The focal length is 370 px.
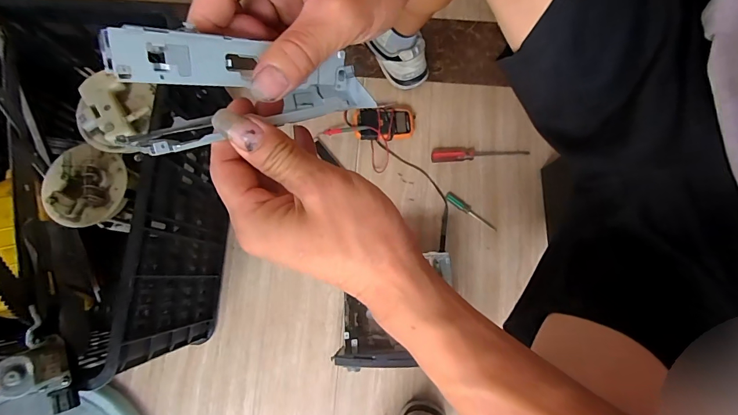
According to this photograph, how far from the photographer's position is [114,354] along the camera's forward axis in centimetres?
41.5

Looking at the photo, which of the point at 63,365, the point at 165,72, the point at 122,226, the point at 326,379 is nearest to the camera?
the point at 165,72

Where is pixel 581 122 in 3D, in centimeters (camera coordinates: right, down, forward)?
(25.1, -10.0, 44.0)

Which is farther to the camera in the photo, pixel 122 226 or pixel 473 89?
pixel 473 89

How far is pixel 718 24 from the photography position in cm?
31.1

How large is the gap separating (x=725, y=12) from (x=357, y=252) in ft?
1.180

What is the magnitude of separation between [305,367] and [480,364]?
1.832 ft

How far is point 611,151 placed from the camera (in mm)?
422

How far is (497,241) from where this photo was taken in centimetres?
72.2

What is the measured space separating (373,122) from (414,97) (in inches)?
4.36

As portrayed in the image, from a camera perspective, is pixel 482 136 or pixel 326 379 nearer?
pixel 326 379

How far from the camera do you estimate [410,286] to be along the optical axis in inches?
7.58

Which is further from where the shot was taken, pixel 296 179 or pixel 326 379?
pixel 326 379

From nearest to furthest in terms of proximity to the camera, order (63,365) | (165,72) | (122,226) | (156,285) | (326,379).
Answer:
(165,72), (63,365), (156,285), (122,226), (326,379)

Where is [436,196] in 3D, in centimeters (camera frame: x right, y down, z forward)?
(13.5, -2.1, 74.3)

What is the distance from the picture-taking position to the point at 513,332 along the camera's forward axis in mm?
483

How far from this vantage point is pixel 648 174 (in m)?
0.390

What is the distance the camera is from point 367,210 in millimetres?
191

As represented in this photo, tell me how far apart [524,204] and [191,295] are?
0.627 metres

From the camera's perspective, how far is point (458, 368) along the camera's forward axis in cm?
19.0

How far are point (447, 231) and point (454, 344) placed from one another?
549 millimetres

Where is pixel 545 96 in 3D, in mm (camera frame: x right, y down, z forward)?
(216, -135, 457)

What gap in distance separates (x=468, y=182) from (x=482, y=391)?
0.589 m
